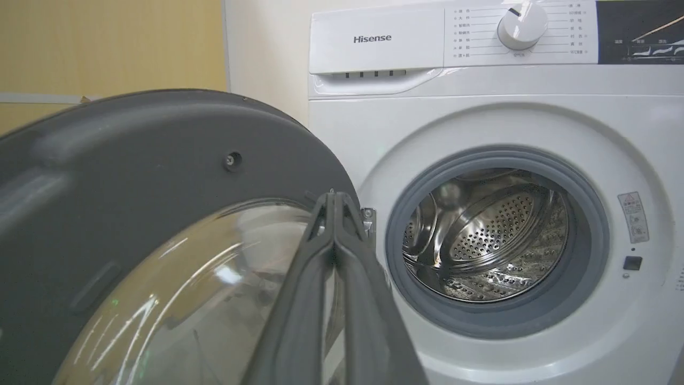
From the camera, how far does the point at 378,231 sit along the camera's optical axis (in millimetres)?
454

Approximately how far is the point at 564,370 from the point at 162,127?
65.6 cm

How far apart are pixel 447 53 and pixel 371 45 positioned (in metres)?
0.11

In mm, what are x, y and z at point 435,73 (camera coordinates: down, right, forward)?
(-158, 136, 368)

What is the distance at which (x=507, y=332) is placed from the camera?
17.47 inches

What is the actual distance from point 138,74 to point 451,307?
95.0cm

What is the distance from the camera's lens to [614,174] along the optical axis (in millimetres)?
352

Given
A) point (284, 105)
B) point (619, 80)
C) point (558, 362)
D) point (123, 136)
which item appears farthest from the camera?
point (284, 105)

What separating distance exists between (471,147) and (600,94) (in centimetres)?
16.9

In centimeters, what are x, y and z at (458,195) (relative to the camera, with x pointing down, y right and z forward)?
(3.3, 35.1, 76.8)

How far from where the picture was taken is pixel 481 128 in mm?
379

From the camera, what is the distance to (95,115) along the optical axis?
0.14 meters

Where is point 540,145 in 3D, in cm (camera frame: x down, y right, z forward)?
(-5.6, 28.8, 36.7)

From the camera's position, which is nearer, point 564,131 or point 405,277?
point 564,131

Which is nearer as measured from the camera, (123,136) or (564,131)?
(123,136)

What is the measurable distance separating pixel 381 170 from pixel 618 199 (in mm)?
345

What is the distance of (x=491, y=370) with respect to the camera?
46.1cm

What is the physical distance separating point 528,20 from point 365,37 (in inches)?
8.34

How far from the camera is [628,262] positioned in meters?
0.37

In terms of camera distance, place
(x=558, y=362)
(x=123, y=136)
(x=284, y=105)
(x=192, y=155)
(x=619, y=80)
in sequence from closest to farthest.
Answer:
1. (x=123, y=136)
2. (x=192, y=155)
3. (x=619, y=80)
4. (x=558, y=362)
5. (x=284, y=105)

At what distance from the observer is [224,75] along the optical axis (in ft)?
3.37

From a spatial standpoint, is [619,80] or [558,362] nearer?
[619,80]

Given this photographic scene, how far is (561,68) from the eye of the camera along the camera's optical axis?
1.081ft
